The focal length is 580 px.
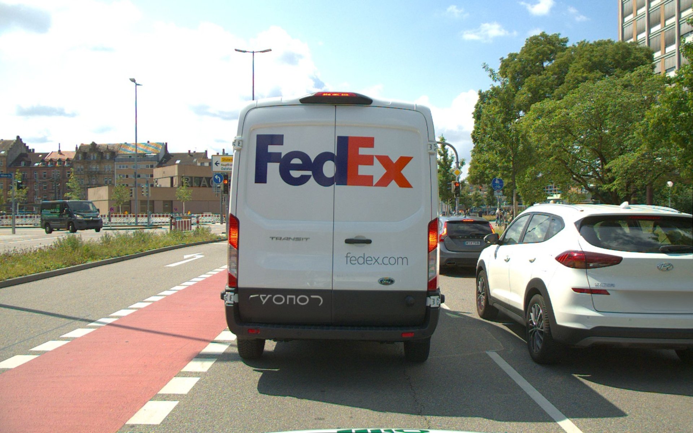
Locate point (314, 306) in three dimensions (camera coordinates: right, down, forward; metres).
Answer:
(-0.33, 0.80, 5.19)

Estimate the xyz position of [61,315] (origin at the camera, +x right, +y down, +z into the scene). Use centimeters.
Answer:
(-420, 141, 841)

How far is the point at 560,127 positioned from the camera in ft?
110

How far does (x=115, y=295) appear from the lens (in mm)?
10279

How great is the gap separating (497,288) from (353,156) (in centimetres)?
392

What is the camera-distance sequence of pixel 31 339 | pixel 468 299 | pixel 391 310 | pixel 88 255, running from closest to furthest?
pixel 391 310 < pixel 31 339 < pixel 468 299 < pixel 88 255

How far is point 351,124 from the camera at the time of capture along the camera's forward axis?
523cm

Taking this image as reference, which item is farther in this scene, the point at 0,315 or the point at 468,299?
the point at 468,299

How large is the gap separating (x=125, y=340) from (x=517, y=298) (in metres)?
4.71

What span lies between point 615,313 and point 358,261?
245 cm

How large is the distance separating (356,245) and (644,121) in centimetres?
1606

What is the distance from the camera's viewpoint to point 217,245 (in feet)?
81.8

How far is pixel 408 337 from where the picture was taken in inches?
199

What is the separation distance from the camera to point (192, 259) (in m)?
17.8

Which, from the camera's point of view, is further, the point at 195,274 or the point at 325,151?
the point at 195,274

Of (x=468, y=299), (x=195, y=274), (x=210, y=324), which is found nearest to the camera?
(x=210, y=324)

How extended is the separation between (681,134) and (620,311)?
1489 centimetres

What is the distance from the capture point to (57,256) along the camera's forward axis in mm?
14884

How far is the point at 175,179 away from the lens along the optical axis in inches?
3147

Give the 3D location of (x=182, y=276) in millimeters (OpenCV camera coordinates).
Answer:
(-3883, 1401, 13370)

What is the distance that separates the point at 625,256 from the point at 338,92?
2992 millimetres

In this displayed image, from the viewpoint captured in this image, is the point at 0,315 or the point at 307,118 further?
the point at 0,315

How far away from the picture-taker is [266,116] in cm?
529
